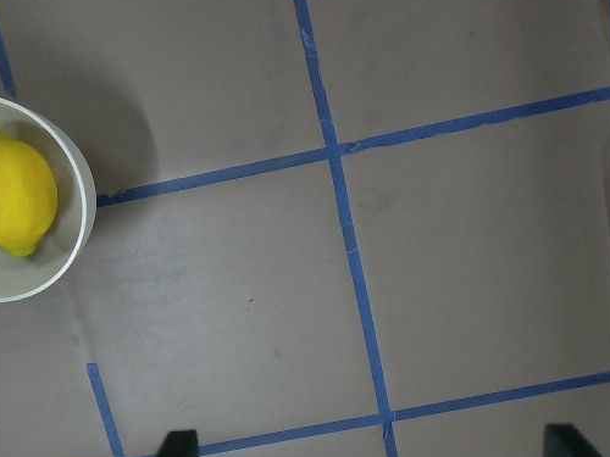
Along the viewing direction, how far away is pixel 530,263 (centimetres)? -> Somewhere near 47.0 cm.
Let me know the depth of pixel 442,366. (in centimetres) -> It's about 49.0 cm away.
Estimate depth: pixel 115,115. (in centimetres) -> Depth: 46.7 cm.
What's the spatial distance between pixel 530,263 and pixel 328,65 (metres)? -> Around 0.234 m.
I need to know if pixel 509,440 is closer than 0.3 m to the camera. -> No.
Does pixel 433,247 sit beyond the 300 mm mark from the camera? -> Yes.
